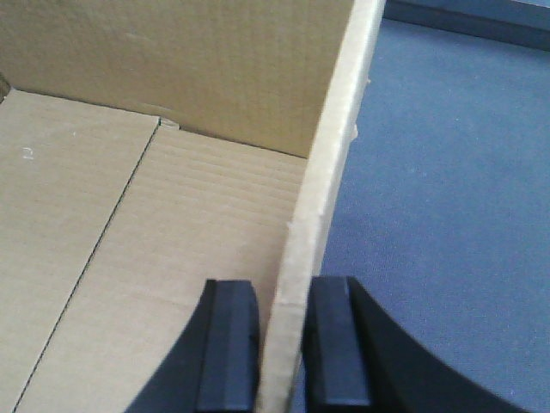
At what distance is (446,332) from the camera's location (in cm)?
47.5

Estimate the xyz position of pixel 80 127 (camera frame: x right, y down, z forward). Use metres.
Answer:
(-0.159, -0.053, 0.350)

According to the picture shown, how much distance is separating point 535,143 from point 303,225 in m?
0.668

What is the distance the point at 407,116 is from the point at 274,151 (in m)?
0.400

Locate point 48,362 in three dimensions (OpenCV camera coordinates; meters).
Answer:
(-0.143, 0.108, 0.271)

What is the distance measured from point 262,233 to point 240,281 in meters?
0.202

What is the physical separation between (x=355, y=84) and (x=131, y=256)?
23.9 centimetres

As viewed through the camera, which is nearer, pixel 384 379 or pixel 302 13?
pixel 384 379

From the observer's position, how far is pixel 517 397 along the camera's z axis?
0.436 m

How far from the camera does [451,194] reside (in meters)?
0.582

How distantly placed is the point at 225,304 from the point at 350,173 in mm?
505

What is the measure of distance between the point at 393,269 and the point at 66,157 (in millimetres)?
377

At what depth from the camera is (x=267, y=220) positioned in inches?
12.24

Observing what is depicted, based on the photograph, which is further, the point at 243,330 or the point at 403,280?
the point at 403,280

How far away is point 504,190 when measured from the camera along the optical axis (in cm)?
58.8

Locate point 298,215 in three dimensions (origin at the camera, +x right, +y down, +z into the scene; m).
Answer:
(0.006, 0.005, 0.097)

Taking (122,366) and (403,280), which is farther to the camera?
(403,280)

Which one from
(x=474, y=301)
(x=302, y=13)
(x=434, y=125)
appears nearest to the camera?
(x=302, y=13)

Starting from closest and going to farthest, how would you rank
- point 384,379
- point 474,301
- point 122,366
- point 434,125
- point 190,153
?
point 384,379 < point 122,366 < point 190,153 < point 474,301 < point 434,125

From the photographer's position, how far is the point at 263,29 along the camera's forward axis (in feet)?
0.736

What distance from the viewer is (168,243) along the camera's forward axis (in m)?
0.307

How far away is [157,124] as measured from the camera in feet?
1.147

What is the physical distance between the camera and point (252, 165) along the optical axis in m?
0.333
